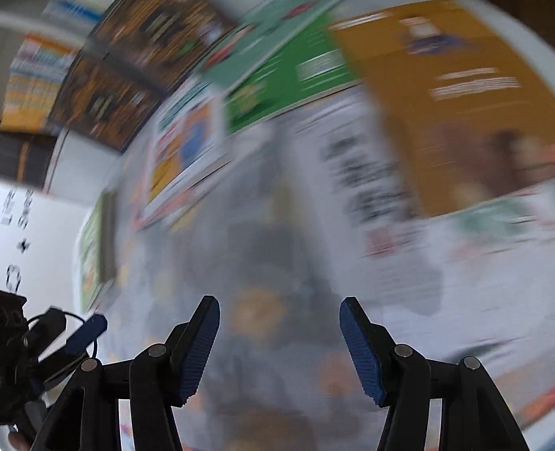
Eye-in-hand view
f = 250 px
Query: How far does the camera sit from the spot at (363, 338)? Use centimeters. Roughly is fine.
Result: 8 cm, roughly.
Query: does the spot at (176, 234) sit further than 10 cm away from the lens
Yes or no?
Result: Yes
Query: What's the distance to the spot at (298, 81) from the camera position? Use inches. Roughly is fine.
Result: Roughly 8 in from the viewpoint.
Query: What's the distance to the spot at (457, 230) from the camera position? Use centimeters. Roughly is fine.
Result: I'd say 12 cm.
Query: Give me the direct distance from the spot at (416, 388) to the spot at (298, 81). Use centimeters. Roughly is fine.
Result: Somewhere around 24 cm.
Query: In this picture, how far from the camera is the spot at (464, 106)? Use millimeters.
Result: It's 118 mm away.
